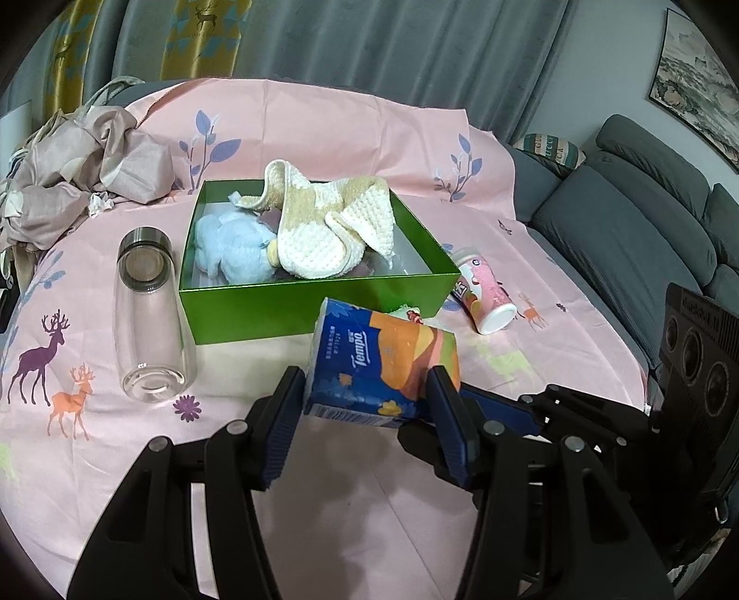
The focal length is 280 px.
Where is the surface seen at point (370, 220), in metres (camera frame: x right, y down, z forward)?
(0.000, -0.081, 0.273)

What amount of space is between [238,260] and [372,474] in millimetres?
199

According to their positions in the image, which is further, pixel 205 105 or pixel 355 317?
pixel 205 105

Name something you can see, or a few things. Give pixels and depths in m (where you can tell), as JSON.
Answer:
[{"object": "striped cushion", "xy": [552, 147], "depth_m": 0.850}, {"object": "grey sofa", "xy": [637, 221]}, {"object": "framed landscape painting", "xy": [702, 74]}]

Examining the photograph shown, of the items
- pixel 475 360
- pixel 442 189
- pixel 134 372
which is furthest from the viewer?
pixel 442 189

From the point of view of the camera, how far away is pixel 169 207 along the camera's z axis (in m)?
0.329

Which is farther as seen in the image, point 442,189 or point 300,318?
point 442,189

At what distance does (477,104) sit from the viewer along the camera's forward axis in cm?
100.4

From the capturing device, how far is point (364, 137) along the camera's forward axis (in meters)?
0.506

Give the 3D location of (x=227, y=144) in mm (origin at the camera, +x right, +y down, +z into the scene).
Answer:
(-252, -277, 395)

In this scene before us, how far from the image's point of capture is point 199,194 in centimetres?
25.7

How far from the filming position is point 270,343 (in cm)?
24.3

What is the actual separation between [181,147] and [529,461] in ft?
1.869

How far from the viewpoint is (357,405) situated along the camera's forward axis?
10.3cm

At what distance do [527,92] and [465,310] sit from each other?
4.579 feet

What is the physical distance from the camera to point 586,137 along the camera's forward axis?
0.888 meters

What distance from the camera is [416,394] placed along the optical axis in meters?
0.113

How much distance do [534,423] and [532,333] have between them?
0.289m
